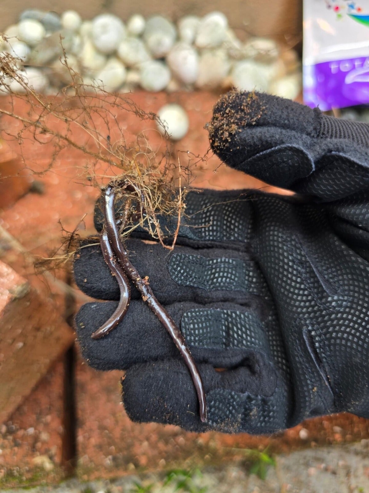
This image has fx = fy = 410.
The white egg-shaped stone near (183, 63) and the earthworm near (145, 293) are 15.0 cm apart.
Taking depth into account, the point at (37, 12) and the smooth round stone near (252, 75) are 12.6 cm apart.
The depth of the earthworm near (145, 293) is 14.5 cm.
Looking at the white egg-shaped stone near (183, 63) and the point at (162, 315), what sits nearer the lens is the point at (162, 315).
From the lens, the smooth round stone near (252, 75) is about 24.0 cm away.
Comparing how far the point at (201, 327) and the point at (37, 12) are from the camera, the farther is the point at (37, 12).
